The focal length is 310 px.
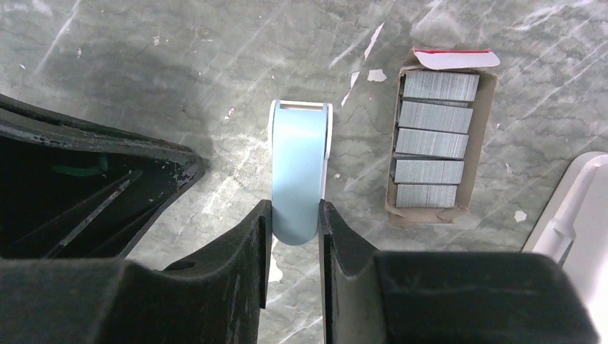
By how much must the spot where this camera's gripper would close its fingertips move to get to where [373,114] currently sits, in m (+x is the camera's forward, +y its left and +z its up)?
(0.006, -0.037, 0.047)

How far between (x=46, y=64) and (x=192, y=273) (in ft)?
0.493

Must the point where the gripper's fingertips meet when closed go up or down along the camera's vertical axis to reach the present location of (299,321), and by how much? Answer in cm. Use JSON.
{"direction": "down", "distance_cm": 7.6}

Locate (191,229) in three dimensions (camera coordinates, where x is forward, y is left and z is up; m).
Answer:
(0.176, 0.067, -0.033)

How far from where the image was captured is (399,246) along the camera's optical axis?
178 mm

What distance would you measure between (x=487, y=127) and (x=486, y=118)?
0.050 ft

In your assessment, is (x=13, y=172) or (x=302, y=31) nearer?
(x=13, y=172)

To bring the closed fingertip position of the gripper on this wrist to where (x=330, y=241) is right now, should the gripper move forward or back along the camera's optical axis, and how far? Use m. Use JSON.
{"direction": "back", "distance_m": 0.055}

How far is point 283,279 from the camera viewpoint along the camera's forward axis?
185 millimetres

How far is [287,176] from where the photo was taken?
0.437 ft

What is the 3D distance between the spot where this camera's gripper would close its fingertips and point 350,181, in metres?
0.035

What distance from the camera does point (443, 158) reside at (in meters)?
0.157

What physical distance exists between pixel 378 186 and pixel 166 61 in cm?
12.3

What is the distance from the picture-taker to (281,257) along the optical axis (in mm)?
181

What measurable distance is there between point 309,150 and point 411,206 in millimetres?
68

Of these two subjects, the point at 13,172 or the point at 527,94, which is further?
the point at 527,94

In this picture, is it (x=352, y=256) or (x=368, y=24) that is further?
(x=368, y=24)

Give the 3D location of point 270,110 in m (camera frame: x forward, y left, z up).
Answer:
(0.142, 0.018, 0.028)

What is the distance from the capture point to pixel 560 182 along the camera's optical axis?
16.3cm

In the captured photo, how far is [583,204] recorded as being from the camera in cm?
14.7

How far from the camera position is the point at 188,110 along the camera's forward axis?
0.509 feet

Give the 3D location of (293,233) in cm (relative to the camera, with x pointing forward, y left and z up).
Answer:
(14.3, 0.7, -2.9)

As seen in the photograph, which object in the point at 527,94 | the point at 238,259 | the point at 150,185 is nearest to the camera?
the point at 238,259

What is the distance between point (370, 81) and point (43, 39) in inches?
6.16

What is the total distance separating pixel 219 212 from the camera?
0.172 meters

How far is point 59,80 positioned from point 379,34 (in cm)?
15.7

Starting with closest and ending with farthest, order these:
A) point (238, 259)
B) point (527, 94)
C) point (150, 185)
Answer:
point (238, 259), point (150, 185), point (527, 94)
